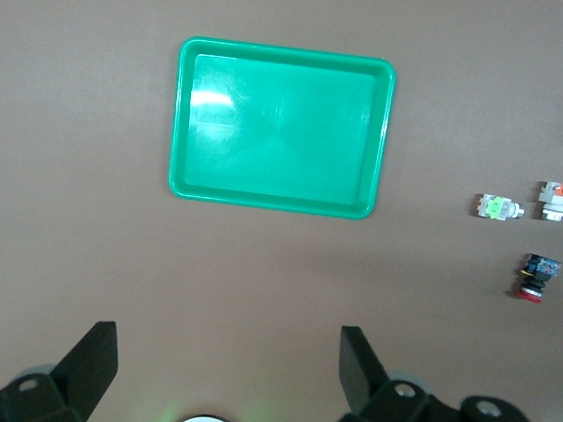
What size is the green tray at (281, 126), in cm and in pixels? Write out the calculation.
Physical span ≈ 33.4 cm
Edge pixels: (176, 115), (384, 141)
Span in the image = √((384 − 176)² + (141 − 115)²) = 210 px
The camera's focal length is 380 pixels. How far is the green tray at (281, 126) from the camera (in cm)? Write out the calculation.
Depth = focal length × physical span / span in the image = 380 × 33.4 / 210 = 60.4 cm
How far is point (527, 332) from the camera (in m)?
0.676
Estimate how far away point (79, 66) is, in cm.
61.0
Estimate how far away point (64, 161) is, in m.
0.636
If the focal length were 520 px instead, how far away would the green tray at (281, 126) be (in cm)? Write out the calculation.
Depth = focal length × physical span / span in the image = 520 × 33.4 / 210 = 82.7 cm
